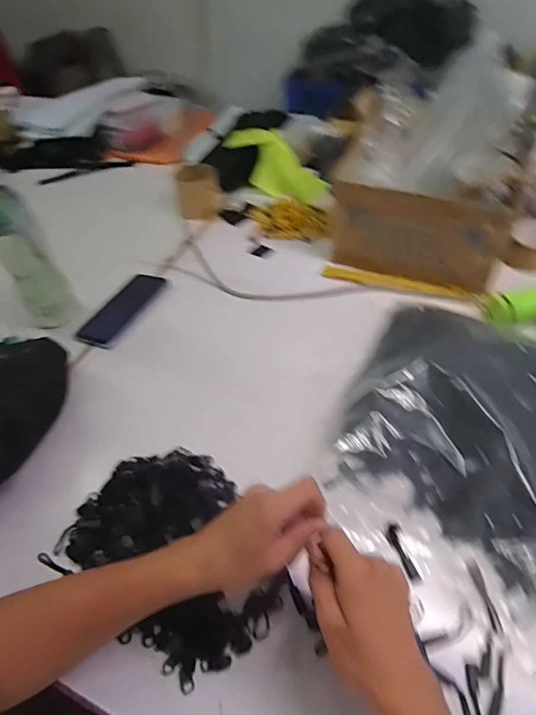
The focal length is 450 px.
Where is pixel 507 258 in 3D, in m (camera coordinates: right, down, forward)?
(0.363, -0.151, 0.689)

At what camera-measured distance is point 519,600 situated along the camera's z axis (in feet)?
1.342

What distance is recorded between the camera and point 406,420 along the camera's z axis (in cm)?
45.9

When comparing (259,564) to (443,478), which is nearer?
(259,564)

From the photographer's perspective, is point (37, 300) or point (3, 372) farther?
point (37, 300)

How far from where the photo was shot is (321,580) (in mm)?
346

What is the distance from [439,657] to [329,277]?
525 millimetres

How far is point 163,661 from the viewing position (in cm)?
39.4

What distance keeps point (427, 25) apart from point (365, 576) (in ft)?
7.348

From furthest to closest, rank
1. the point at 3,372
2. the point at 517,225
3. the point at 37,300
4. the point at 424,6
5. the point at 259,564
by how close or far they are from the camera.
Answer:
the point at 424,6 → the point at 517,225 → the point at 37,300 → the point at 3,372 → the point at 259,564

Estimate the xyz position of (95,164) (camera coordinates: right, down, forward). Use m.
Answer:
(-0.408, -0.457, 1.076)

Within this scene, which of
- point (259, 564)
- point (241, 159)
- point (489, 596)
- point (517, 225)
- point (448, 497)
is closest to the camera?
point (259, 564)

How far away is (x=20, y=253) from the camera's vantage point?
0.658m

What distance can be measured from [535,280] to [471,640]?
1.668 feet

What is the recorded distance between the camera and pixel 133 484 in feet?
1.628

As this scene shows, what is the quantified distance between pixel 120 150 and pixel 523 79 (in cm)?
83.2

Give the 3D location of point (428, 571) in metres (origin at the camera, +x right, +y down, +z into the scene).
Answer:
(0.154, 0.205, 0.435)

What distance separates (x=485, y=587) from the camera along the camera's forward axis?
420mm

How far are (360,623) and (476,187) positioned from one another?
0.574 meters

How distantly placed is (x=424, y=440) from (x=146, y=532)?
0.953ft

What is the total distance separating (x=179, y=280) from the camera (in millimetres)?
743

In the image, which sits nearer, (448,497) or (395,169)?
(448,497)

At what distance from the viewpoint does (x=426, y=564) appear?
1.440 ft
